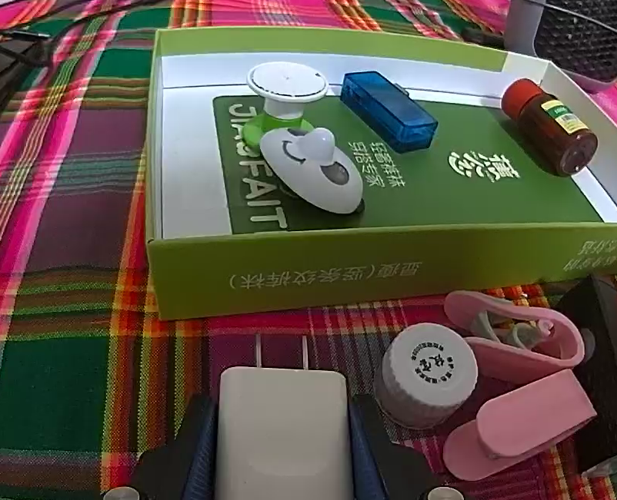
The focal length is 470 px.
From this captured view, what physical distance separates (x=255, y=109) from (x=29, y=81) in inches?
5.48

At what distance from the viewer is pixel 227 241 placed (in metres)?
0.118

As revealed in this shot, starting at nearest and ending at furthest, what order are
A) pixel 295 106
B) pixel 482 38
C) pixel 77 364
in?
1. pixel 77 364
2. pixel 295 106
3. pixel 482 38

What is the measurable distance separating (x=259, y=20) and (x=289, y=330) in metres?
0.248

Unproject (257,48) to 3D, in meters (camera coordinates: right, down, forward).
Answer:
(-0.024, -0.102, 0.224)

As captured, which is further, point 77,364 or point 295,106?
point 295,106

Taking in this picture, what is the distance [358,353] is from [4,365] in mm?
111

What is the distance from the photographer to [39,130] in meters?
0.199

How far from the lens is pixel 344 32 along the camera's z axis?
0.228 m

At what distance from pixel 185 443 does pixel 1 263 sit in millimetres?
107

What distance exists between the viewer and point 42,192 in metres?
0.170

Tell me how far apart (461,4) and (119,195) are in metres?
0.438

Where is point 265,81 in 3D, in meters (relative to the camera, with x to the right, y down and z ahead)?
(-0.017, -0.068, 0.181)

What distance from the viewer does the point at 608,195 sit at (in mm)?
230

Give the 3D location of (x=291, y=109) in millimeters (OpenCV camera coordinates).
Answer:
(-6, -57, 187)

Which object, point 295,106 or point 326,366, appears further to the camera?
point 295,106

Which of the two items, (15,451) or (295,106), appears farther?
(295,106)

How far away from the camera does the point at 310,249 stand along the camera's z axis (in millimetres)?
127

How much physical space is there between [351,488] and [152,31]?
0.292 metres

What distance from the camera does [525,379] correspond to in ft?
0.439

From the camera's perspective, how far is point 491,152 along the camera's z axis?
23.1cm

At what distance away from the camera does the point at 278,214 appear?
174mm

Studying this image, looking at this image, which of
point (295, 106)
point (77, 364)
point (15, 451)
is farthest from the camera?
point (295, 106)
